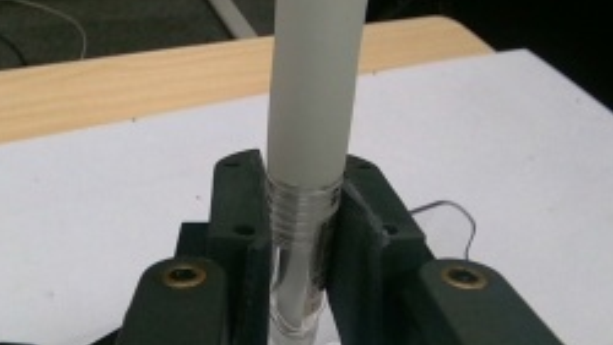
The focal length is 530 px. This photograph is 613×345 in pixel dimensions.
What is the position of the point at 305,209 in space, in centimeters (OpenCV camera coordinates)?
(0.0, 0.6, 9.1)

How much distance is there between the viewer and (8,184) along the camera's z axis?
0.920 ft

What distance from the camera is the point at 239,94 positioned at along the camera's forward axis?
0.420 m

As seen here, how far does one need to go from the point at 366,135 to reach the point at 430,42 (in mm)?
214

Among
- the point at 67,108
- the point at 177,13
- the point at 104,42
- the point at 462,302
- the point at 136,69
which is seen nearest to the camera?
the point at 462,302

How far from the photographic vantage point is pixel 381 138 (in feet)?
1.275

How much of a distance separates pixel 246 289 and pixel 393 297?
0.88 inches

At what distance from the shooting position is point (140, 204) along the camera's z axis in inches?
11.59

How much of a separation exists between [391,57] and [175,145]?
0.855 feet

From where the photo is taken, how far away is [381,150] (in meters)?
0.380

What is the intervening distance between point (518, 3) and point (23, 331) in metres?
1.020

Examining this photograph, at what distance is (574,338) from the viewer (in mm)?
304

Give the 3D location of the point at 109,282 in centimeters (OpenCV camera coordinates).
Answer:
(-9.8, 5.5, 25.5)

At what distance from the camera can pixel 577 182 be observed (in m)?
0.409

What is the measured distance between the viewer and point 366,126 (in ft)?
1.296

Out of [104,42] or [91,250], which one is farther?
[104,42]

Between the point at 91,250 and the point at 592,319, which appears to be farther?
the point at 592,319

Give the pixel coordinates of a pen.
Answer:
(312, 84)
